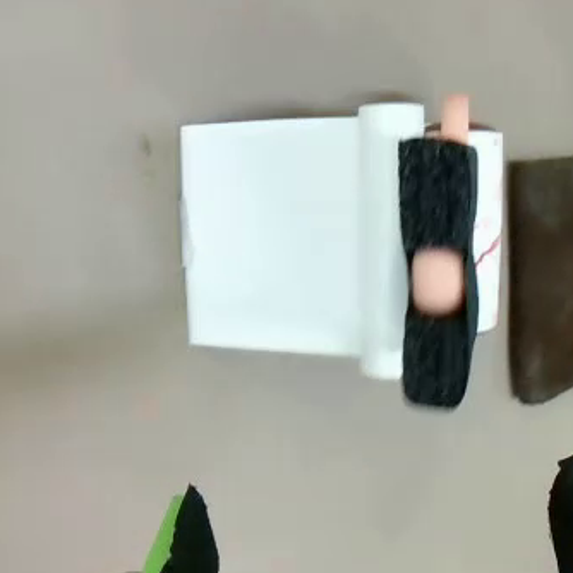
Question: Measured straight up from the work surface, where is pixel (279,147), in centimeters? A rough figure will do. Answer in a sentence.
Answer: It's 4 centimetres up.

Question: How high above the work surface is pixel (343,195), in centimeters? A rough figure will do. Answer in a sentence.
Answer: It's 6 centimetres up.

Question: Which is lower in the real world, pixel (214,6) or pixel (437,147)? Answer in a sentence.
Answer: Pixel (214,6) is lower.

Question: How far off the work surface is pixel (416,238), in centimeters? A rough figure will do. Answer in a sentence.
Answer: It's 14 centimetres up.

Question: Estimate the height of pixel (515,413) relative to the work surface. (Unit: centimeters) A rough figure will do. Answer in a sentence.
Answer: It's 0 centimetres up.

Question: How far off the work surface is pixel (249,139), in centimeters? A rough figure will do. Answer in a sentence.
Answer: It's 3 centimetres up.

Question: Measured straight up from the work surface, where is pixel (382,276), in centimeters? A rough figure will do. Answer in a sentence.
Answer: Its height is 8 centimetres.

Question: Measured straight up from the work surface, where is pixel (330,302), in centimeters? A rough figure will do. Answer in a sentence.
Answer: It's 6 centimetres up.

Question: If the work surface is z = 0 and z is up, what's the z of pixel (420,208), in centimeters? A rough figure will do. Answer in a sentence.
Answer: It's 14 centimetres up.

